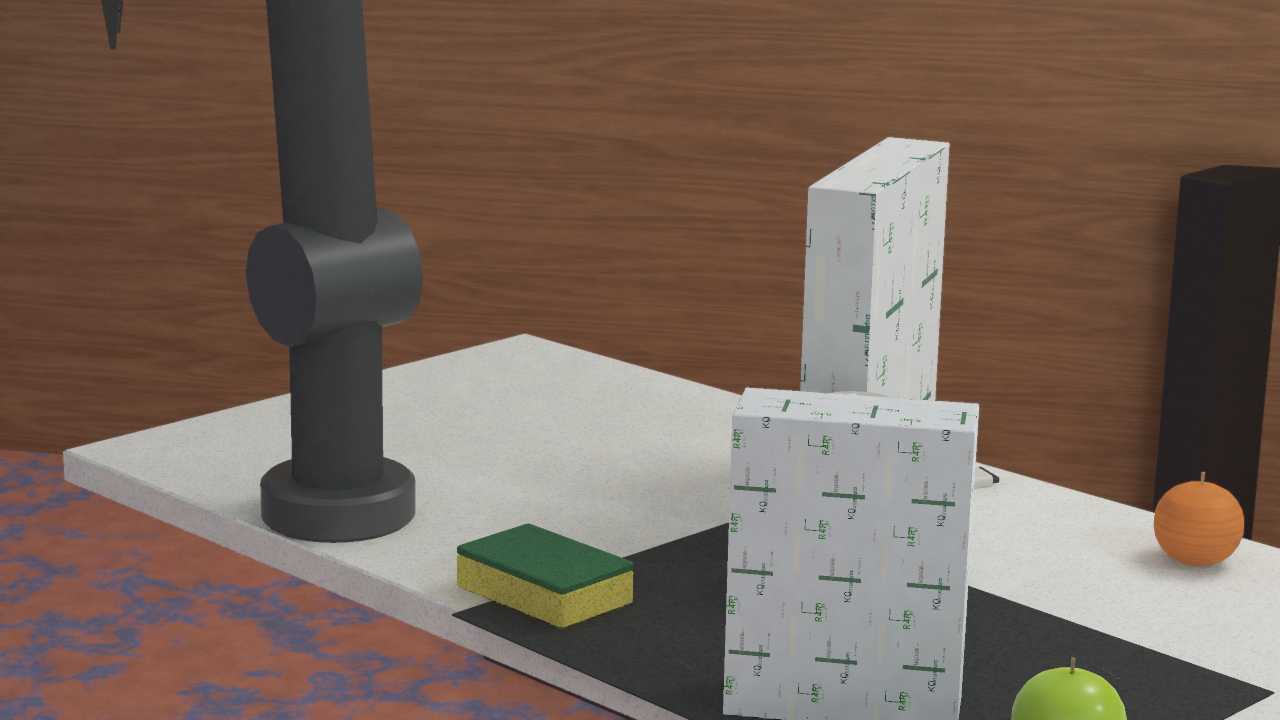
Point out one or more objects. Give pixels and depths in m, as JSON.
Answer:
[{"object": "box", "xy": [848, 556], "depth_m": 1.505}]

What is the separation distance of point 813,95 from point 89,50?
135.2cm

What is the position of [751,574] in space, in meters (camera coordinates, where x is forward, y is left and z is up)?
(1.520, -0.070, -0.135)

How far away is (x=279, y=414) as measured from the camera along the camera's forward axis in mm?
2146

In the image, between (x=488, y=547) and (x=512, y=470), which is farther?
(x=512, y=470)

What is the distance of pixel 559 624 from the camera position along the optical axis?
167.9 centimetres

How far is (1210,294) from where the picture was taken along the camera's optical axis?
13.443 feet

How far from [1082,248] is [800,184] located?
0.511m

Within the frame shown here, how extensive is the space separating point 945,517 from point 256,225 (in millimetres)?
3191

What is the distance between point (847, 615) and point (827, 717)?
0.071 metres

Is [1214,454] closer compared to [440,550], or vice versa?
[440,550]

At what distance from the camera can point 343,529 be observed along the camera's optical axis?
183.4cm

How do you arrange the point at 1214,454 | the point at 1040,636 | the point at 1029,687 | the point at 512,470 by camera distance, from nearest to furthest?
1. the point at 1029,687
2. the point at 1040,636
3. the point at 512,470
4. the point at 1214,454

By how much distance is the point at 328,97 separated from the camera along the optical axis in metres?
1.777

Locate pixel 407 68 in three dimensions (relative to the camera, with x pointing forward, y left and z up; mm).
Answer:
(4391, 423, 530)

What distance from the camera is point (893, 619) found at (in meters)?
1.511

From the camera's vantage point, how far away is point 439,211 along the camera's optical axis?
14.617 feet

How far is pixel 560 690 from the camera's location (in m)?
3.683
